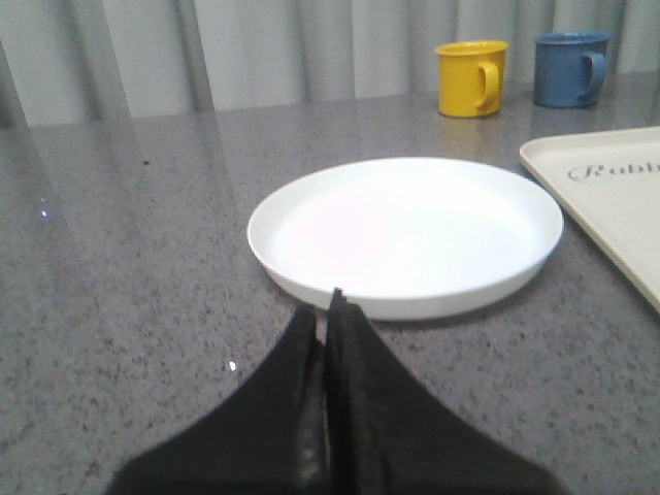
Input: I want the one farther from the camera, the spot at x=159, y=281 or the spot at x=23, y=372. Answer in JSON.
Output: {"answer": "spot at x=159, y=281"}
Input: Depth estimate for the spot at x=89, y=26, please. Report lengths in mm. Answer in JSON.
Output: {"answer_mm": 681}
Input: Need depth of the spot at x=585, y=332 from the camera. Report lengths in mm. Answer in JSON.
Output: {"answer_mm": 229}
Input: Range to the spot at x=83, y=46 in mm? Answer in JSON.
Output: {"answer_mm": 696}
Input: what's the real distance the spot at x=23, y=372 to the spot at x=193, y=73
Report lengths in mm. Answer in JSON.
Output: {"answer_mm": 547}
